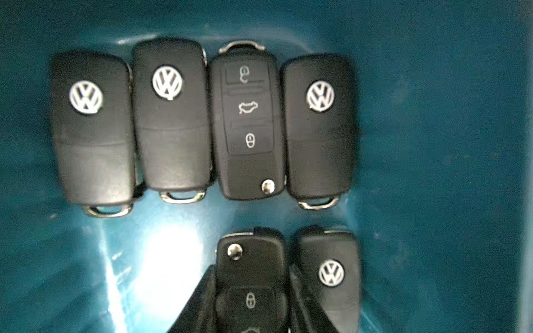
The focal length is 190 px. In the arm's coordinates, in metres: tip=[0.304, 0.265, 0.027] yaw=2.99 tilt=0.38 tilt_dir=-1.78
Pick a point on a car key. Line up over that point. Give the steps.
Car key: at (250, 259)
Going straight down, the gripper lands at: (260, 273)
Error right in the image: about -0.005 m
Error up in the image: about 0.017 m
Image right, in the arm's axes = (cos(yaw), sin(yaw)) = (cos(2.99), sin(2.99)) = (-0.989, 0.151)
Image up, in the arm's axes = (-sin(yaw), cos(yaw)) = (-0.151, -0.989)
Move = error right * image right + error up * image up = -0.005 * (-0.989, 0.151) + 0.017 * (-0.151, -0.989) = (0.002, -0.018) m
Target = tip + move = (0.304, 0.265) + (0.002, -0.018) = (0.306, 0.247) m
Length of the move = sqrt(0.002^2 + (-0.018)^2) = 0.018 m
Lined up before moving (within 0.02 m)? 0.018 < 0.02, so yes
